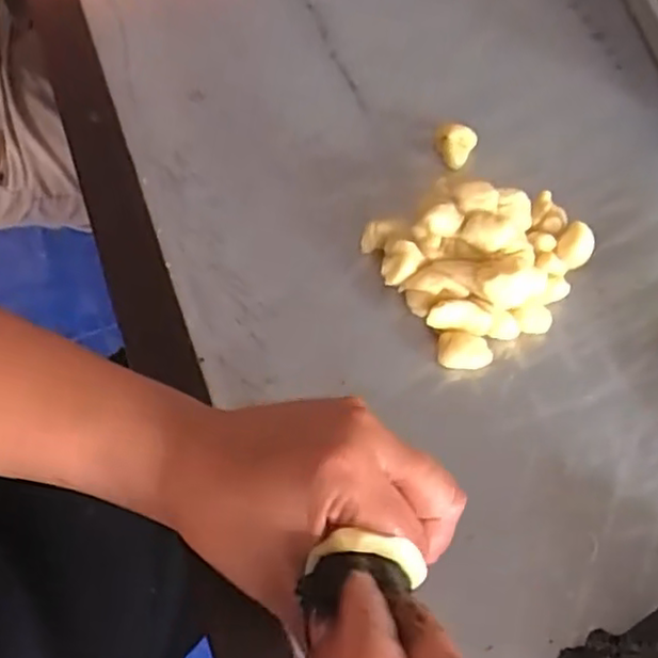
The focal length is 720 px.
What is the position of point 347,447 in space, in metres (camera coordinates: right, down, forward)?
(0.007, 0.046, 0.272)

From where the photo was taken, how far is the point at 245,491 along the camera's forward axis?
0.280 meters

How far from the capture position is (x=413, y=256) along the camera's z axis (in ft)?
1.342

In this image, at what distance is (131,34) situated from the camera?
22.04 inches

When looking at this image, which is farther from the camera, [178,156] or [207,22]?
[207,22]

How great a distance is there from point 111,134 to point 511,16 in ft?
0.996

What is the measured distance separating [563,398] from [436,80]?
0.853 ft

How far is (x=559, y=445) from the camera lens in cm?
37.0

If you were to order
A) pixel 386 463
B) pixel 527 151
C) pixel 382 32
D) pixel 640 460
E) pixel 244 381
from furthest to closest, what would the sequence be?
pixel 382 32 → pixel 527 151 → pixel 244 381 → pixel 640 460 → pixel 386 463

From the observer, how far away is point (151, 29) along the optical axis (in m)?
0.567

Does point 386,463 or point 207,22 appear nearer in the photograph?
point 386,463

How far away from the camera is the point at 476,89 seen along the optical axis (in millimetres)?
527

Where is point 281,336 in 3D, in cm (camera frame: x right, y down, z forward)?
(-2.6, 0.6, 41.5)

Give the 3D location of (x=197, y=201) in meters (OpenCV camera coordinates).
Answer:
(-0.080, -0.076, 0.471)

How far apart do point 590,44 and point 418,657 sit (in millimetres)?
474

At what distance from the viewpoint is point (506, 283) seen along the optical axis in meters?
0.386

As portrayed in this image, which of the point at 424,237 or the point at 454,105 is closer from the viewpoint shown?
the point at 424,237

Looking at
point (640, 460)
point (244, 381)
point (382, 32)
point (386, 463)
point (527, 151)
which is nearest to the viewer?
point (386, 463)

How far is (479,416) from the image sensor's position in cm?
38.3

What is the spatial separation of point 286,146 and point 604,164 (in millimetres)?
207

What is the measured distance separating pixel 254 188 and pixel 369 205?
0.074 m

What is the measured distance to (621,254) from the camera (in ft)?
1.446
